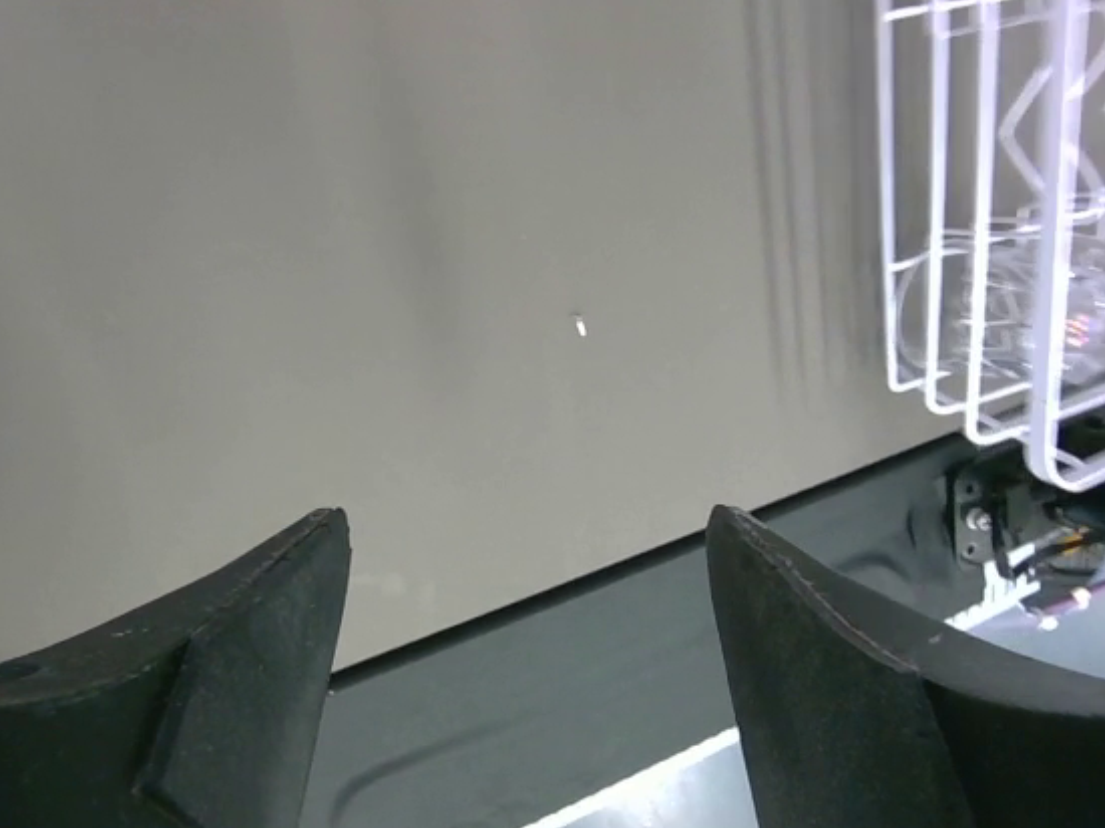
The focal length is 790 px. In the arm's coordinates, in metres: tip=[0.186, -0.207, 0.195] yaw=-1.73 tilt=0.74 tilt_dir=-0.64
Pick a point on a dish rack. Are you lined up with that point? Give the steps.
Dish rack: pixel (1013, 43)
Going straight down, the gripper lands at: (354, 379)
Gap right in the picture ≈ 0.327 m
Gap up in the picture ≈ 0.148 m
Picture right, in the arm's axes = (cos(yaw), sin(yaw)) = (cos(-1.73), sin(-1.73)) = (-0.159, -0.987)
Picture up, in the arm's axes = (-sin(yaw), cos(yaw)) = (0.987, -0.159)
Move = gap right · picture right + gap up · picture up = 0.327 · (-0.159, -0.987) + 0.148 · (0.987, -0.159) = (0.094, -0.346) m
New position = tip + move = (0.186, -0.207) + (0.094, -0.346) = (0.280, -0.553) m
Length of the move = √(0.094² + (-0.346)²) = 0.359 m
Lined up (within 0.02 m)? 0.359 ≥ 0.02, so no
